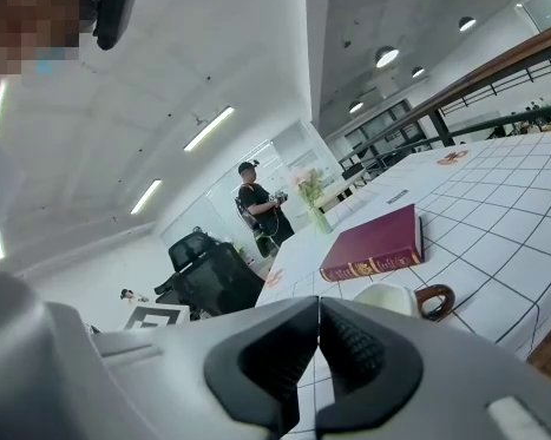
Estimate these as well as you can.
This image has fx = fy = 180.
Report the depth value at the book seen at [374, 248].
11.6 in
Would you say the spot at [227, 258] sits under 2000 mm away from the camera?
Yes
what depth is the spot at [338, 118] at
195.0 in
